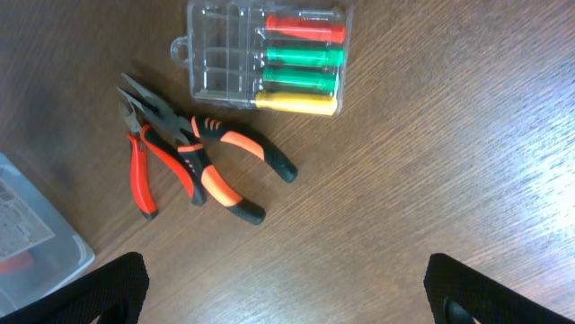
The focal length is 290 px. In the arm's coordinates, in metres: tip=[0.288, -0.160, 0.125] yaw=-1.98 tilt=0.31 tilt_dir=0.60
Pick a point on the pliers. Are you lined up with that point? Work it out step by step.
Pliers: at (194, 129)
Where the gripper would land: (332, 161)
Error right in the image ≈ -0.107 m
Error up in the image ≈ 0.022 m
Image right, in the arm's axes = (cos(yaw), sin(yaw)) = (cos(-1.98), sin(-1.98)) = (-0.398, -0.917)
Image up, in the arm's axes = (-sin(yaw), cos(yaw)) = (0.917, -0.398)
Move = error right · image right + error up · image up = -0.107 · (-0.398, -0.917) + 0.022 · (0.917, -0.398) = (0.063, 0.089) m
New position = tip + move = (0.288, -0.160) + (0.063, 0.089) = (0.351, -0.071) m
Distance to move = √(0.063² + 0.089²) = 0.109 m
Lined up (within 0.02 m)? 0.109 ≥ 0.02, so no
